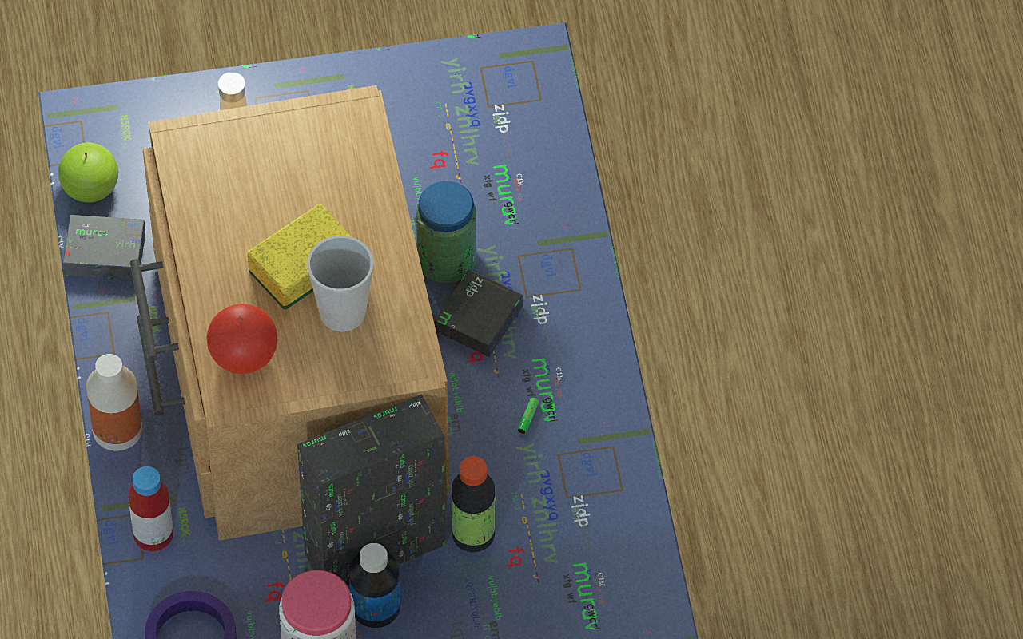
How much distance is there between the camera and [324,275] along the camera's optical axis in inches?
191.07

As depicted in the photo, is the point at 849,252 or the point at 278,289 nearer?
the point at 278,289

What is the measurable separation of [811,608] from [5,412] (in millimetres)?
1147

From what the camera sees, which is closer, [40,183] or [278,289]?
[278,289]

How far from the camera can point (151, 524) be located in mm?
4954

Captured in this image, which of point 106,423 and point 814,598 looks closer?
point 106,423

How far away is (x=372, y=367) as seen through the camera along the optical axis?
190.80 inches

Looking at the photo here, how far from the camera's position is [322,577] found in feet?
15.94

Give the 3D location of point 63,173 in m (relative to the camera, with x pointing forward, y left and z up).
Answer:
(5.215, 0.521, 0.170)

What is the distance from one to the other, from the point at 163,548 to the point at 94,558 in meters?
1.09

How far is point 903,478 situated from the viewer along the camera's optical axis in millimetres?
6159

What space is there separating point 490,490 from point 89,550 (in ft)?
4.26

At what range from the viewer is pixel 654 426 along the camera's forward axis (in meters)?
6.20

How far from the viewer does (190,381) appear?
485.5 cm

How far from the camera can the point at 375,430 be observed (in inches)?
189.34

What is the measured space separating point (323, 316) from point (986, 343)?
166.5 cm

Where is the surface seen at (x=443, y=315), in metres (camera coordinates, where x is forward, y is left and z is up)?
(5.143, 0.078, 0.005)
